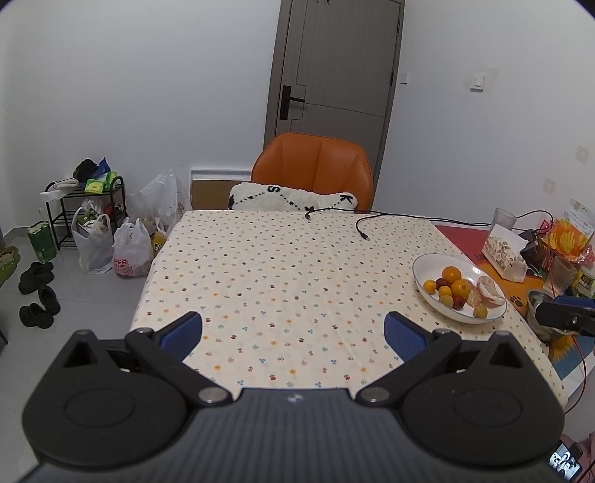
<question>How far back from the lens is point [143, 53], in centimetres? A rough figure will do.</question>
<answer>About 125cm from the camera.</answer>
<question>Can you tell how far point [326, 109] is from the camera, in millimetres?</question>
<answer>It's roughly 1702mm from the lens.</answer>
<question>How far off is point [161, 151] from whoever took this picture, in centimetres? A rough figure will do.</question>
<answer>163cm, roughly.</answer>
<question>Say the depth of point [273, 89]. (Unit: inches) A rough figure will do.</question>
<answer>I'd estimate 62in.</answer>
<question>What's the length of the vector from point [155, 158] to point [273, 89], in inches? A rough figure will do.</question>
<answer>That's roughly 36in.</answer>
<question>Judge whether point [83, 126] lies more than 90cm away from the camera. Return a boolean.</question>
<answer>true</answer>
